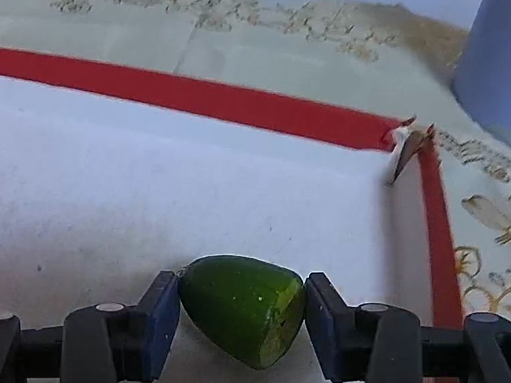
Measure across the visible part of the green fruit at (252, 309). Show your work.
True size ≈ 3.8 cm
Endpoints: (181, 274), (297, 331)
Size in pixels = sqrt((297 - 181)^2 + (331 - 274)^2) = 129 px
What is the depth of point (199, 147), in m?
0.238
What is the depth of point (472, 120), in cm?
32.6
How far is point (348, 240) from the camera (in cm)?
20.6
